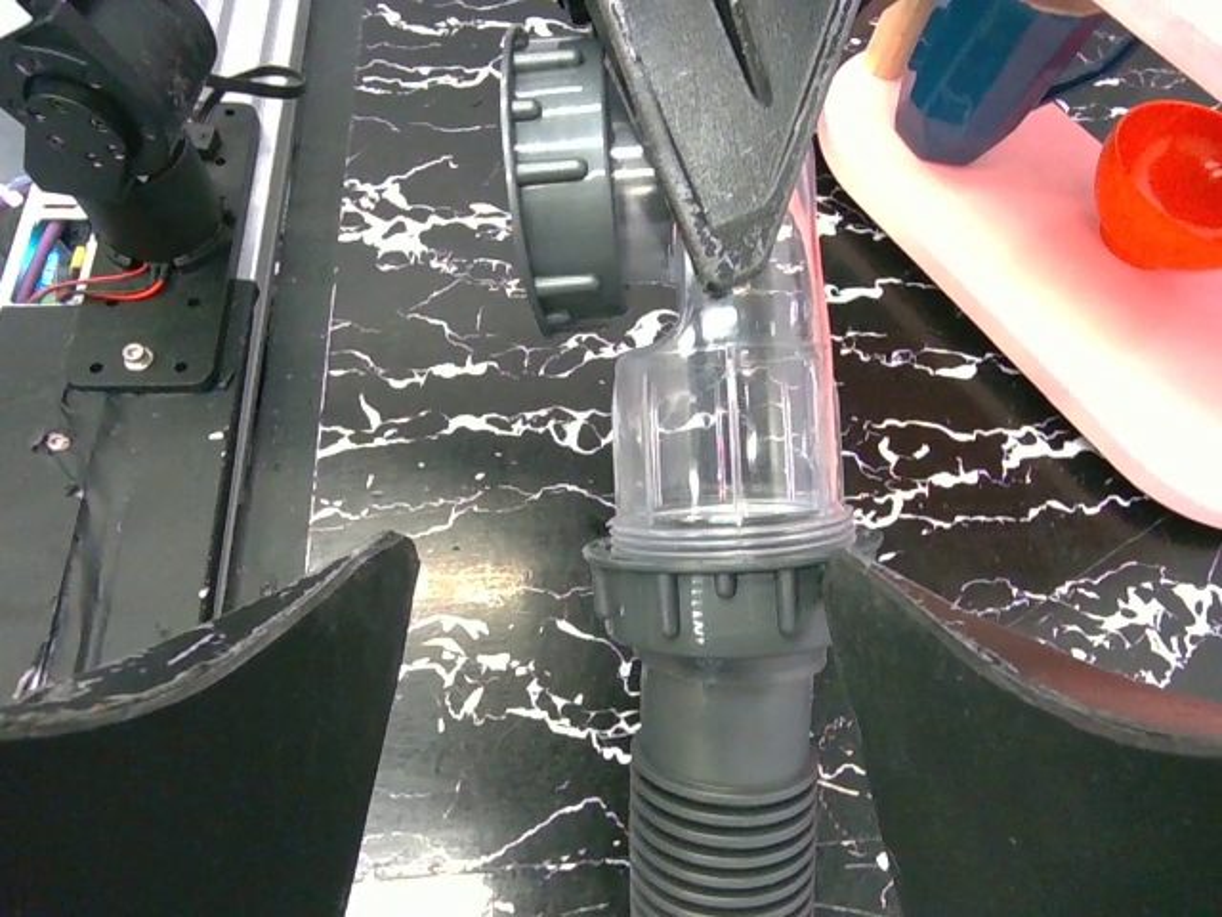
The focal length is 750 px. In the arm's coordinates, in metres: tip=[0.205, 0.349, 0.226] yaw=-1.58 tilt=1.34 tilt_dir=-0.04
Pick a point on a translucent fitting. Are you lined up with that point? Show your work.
Translucent fitting: pixel (728, 415)
Going straight down, the gripper lands at: (599, 592)
Error right in the image ≈ 0.024 m
Error up in the image ≈ 0.029 m
Image right, in the arm's axes = (cos(yaw), sin(yaw)) = (cos(-1.58), sin(-1.58)) = (-0.009, -1.000)
Image up, in the arm's axes = (-sin(yaw), cos(yaw)) = (1.000, -0.009)
Move = error right × image right + error up × image up = 0.024 × (-0.009, -1.000) + 0.029 × (1.000, -0.009) = (0.029, -0.024) m
Target = tip + move = (0.205, 0.349) + (0.029, -0.024) = (0.234, 0.325) m
Distance to move = √(0.029² + (-0.024)²) = 0.038 m
Lined up (within 0.02 m)? 0.038 ≥ 0.02, so no
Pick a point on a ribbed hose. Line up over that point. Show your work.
Ribbed hose: pixel (715, 854)
Going straight down, the gripper lands at: (599, 592)
Error right in the image ≈ 0.027 m
Error up in the image ≈ -0.052 m
Image right, in the arm's axes = (cos(yaw), sin(yaw)) = (cos(-1.58), sin(-1.58)) = (-0.009, -1.000)
Image up, in the arm's axes = (-sin(yaw), cos(yaw)) = (1.000, -0.009)
Move = error right × image right + error up × image up = 0.027 × (-0.009, -1.000) + (-0.052) × (1.000, -0.009) = (-0.052, -0.027) m
Target = tip + move = (0.205, 0.349) + (-0.052, -0.027) = (0.153, 0.322) m
Distance to move = √((-0.052)² + (-0.027)²) = 0.059 m
Already lined up (within 0.02 m)? 0.059 ≥ 0.02, so no
